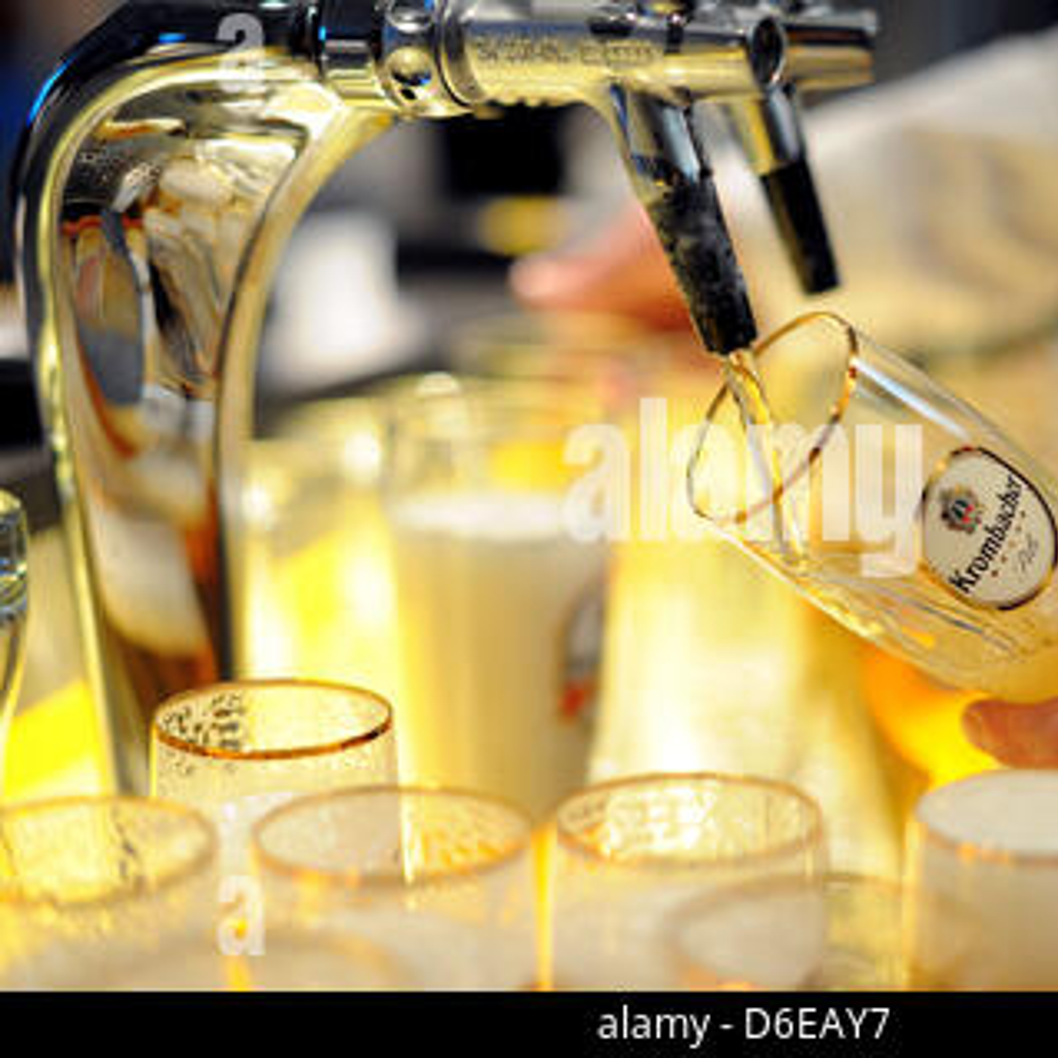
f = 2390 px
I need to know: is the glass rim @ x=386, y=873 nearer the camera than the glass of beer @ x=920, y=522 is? yes
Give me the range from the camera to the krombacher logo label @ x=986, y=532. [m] Maybe 0.604 m.
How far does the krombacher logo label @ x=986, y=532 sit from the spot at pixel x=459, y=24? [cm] Roughly 18.3 cm.
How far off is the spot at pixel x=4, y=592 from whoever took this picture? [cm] I'd say 58.4 cm.
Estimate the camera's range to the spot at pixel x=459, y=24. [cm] It's about 59.2 cm away.
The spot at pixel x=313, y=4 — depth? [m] About 0.603 m from the camera.
